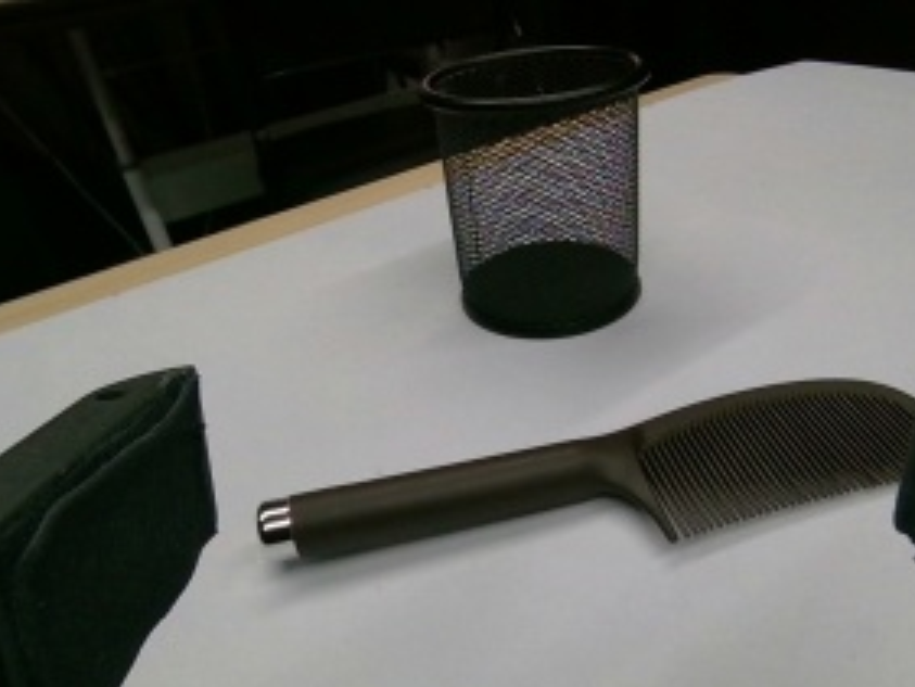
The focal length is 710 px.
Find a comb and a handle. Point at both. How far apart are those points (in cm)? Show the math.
Comb: at (770, 447), depth: about 22.5 cm
Handle: at (402, 509), depth: about 20.9 cm
Offset across the image: about 11.6 cm
Depth offset = 22.5 - 20.9 = 1.6 cm
Distance = sqrt(offset across the image^2 + depth offset^2) = sqrt(11.6^2 + 1.6^2) = 11.7 cm
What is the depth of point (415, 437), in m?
0.258
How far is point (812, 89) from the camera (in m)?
0.556
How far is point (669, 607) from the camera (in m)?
0.189
